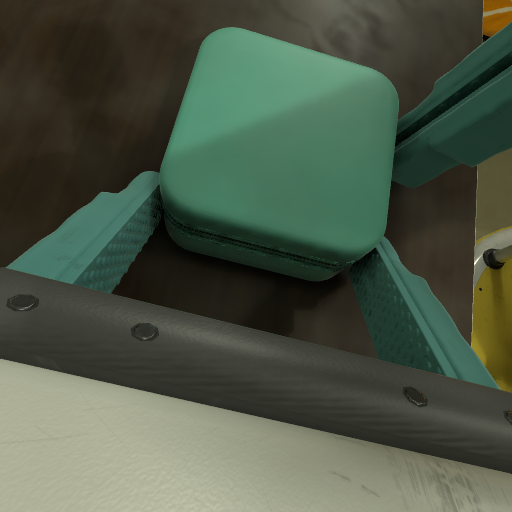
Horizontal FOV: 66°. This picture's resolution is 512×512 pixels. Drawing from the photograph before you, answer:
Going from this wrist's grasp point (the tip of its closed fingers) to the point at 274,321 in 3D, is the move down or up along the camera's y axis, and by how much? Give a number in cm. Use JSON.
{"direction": "down", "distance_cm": 4.5}

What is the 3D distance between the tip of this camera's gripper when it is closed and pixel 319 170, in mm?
40

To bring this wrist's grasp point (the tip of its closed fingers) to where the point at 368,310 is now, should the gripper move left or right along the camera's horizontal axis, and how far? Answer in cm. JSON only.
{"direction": "right", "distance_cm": 4.2}

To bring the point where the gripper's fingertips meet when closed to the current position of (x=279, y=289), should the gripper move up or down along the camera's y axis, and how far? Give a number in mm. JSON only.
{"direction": "down", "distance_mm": 30}

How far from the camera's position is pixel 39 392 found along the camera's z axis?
0.051m

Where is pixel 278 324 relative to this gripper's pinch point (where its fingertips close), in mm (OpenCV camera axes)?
(8, 47, 5)

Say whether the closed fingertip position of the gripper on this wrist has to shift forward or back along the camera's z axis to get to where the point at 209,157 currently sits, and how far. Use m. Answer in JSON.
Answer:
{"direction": "back", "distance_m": 0.032}

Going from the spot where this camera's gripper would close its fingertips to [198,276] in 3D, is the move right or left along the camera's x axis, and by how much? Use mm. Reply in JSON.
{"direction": "left", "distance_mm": 31}

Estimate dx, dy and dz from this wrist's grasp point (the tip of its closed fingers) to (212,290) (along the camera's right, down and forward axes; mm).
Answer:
(-24, 30, 4)

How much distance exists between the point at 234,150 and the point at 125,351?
111mm

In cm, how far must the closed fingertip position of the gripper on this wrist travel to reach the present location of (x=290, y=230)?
3.6

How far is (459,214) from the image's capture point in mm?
226

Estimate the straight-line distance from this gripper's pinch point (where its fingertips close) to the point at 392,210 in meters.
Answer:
0.082

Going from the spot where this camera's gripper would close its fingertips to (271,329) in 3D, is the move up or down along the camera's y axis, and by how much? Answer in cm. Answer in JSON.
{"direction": "down", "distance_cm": 4.9}

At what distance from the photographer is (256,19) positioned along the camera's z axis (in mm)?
244

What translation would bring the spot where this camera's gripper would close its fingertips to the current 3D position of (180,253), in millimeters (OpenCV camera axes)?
(-40, 13, 7)

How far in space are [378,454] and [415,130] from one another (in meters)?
0.175

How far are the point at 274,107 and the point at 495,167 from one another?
1273 mm

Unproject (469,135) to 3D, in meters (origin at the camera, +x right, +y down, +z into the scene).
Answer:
(0.087, -0.049, 0.160)

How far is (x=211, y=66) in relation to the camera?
0.167 m
